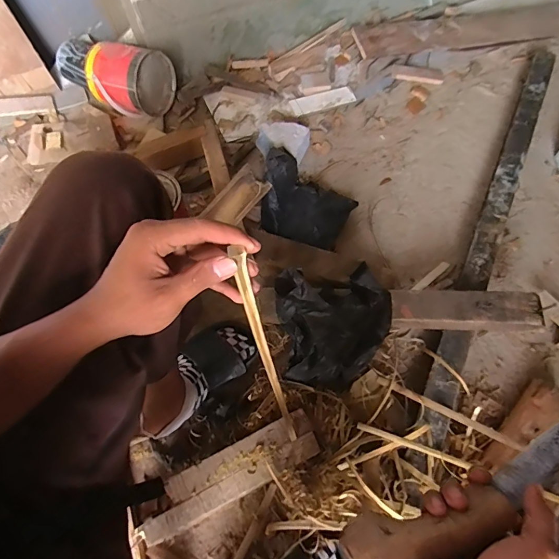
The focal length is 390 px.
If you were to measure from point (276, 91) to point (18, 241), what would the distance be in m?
0.89

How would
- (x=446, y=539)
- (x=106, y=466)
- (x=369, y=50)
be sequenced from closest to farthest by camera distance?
1. (x=446, y=539)
2. (x=106, y=466)
3. (x=369, y=50)

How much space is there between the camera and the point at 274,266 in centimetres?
82.8

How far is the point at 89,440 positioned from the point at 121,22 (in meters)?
1.13

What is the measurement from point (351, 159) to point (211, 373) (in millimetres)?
631

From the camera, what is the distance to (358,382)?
73.4 cm

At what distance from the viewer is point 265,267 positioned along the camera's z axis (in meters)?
0.83

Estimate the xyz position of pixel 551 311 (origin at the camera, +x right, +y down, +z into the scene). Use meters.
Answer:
(0.538, 0.063, 0.770)

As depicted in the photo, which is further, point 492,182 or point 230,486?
point 492,182

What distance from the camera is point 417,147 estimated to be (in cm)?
100.4

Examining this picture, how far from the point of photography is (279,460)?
637 mm

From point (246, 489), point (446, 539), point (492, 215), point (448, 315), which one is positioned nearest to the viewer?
point (446, 539)

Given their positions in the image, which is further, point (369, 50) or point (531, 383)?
point (369, 50)

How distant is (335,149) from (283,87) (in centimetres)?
25.4

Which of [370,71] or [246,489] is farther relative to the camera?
[370,71]

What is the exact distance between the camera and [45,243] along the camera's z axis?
36.1 cm

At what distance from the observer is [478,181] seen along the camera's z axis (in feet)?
3.11

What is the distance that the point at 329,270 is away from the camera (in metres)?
0.82

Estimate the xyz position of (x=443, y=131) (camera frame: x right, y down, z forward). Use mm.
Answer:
(436, -392, 1027)

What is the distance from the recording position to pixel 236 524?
667 millimetres

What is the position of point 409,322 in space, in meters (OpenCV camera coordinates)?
(0.247, 0.081, 0.739)

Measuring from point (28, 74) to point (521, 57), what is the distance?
1366mm

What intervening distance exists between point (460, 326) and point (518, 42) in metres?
0.94
